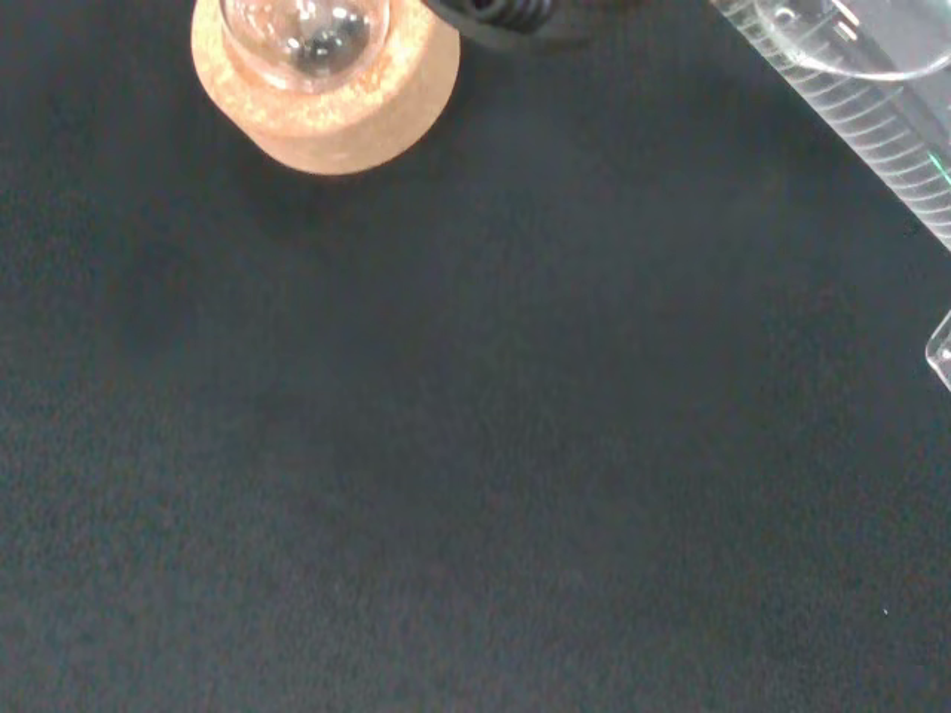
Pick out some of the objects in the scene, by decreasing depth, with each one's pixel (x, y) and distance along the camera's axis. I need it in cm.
cork ring stand: [369, 121]; 27.0 cm
clear plastic part: [305, 46]; 26.7 cm

